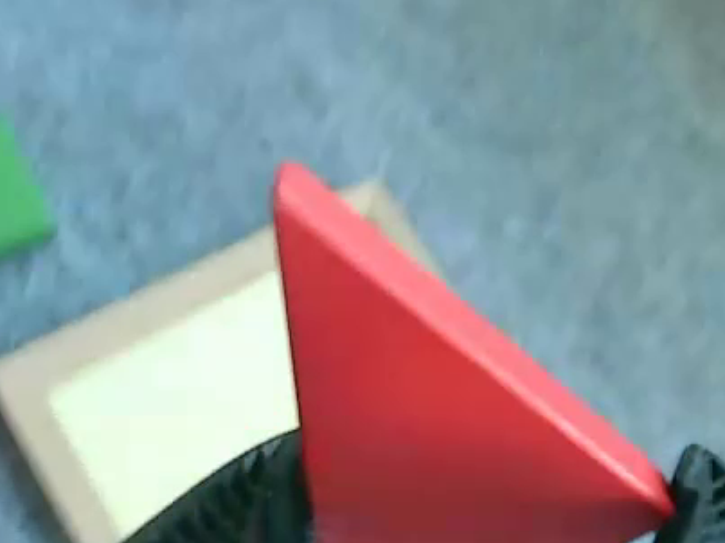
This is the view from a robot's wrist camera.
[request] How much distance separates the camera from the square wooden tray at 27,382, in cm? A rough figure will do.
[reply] 20 cm.
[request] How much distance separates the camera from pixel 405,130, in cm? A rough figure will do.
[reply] 28 cm.
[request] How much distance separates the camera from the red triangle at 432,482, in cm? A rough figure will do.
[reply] 10 cm.
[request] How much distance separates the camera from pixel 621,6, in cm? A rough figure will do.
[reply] 34 cm.
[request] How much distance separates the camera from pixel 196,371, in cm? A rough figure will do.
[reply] 22 cm.
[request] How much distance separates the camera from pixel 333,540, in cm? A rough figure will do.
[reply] 11 cm.
